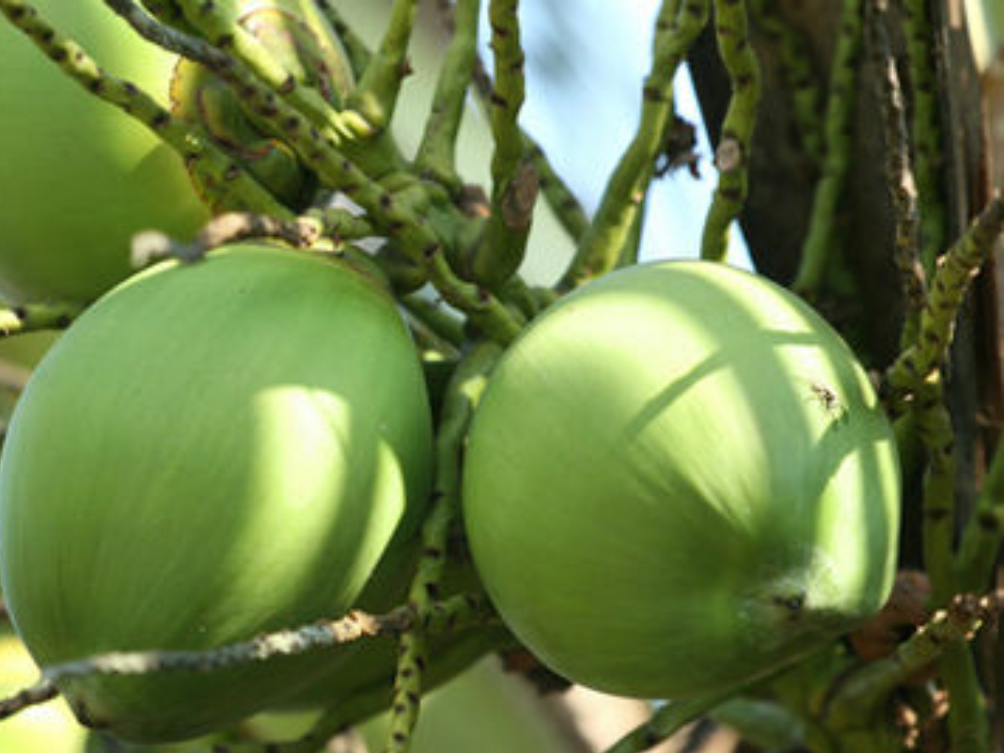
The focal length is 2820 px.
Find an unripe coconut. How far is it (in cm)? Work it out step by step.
Position in the image: (207, 478)
Edges: (66, 692), (348, 269)
Size in pixels = √((348 − 66)² + (692 − 269)²) = 508 px
Real size ≈ 21.4 cm
Depth = focal length × real size ÷ size in pixels = 2820 × 21.4 ÷ 508 = 118.8 cm
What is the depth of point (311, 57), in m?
1.365
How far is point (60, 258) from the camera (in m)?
1.351
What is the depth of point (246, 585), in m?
1.173
